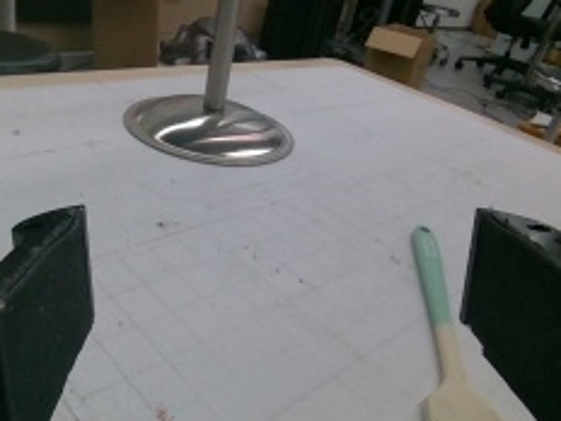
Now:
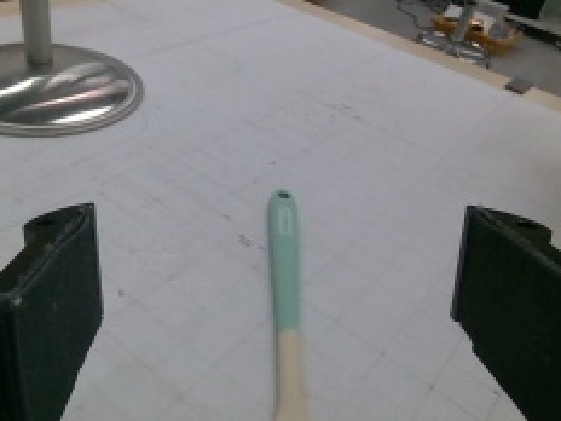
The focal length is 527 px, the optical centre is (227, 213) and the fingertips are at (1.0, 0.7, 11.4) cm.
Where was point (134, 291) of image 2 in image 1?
[311, 281]
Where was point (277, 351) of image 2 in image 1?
[435, 339]
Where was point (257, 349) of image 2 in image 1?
[418, 336]
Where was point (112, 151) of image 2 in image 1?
[276, 181]
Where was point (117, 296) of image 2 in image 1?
[297, 283]
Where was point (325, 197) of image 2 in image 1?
[456, 237]
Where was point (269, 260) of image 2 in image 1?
[418, 275]
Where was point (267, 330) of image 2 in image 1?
[423, 323]
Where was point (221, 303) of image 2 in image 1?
[383, 299]
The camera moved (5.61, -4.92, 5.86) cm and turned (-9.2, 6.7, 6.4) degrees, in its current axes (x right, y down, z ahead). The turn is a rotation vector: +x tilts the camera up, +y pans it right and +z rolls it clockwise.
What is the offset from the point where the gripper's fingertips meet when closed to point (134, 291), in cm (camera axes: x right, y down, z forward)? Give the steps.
Match in image 1: (311, 281)
Lens distortion: small
Corrected for the turn = (311, 281) rotated by (9.2, -6.7, -6.4) degrees = (251, 190)
Shift in x = 251 - 134 = 117 px
Pixels from centre = 251 - 227 = 24 px
Depth = (focal length * move right - pixels from centre * move ahead) / shift = (527 * 5.61 - 24 * 5.86) / 117 = (2956.47 - 140.64) / 117 = 2815.83 / 117 = 24.1 cm
Right of the camera = (x - centre x) * depth / focal length = (134 - 227) * 24.1 / 527 = -4.3 cm
Down from the camera = (y - centre y) * depth / focal length = (291 - 213) * 24.1 / 527 = 3.6 cm
Offset = (right, down, depth) - fingertips = (-4.3, 3.6, 24.1) - (1.0, 0.7, 11.4) = (-5.3, 2.9, 12.7) cm
Between the fingers? no
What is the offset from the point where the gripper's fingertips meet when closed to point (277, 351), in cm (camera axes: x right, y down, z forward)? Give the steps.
Match in image 1: (435, 339)
Lens distortion: small
Corrected for the turn = (435, 339) rotated by (9.2, -6.7, -6.4) degrees = (370, 230)
Shift in y = 230 - 351 = -121 px
Pixels from centre = 230 - 213 = 17 px
Depth = (focal length * move down - pixels from centre * move ahead) / shift = (527 * (-4.92) - 17 * 5.86) / (-121) = (-2592.84 - 99.62) / (-121) = -2692.46 / (-121) = 22.3 cm
Right of the camera = (x - centre x) * depth / focal length = (277 - 227) * 22.3 / 527 = 2.1 cm
Down from the camera = (y - centre y) * depth / focal length = (351 - 213) * 22.3 / 527 = 5.8 cm
Offset = (right, down, depth) - fingertips = (2.1, 5.8, 22.3) - (1.0, 0.7, 11.4) = (1.1, 5.1, 10.9) cm
Between the fingers? no
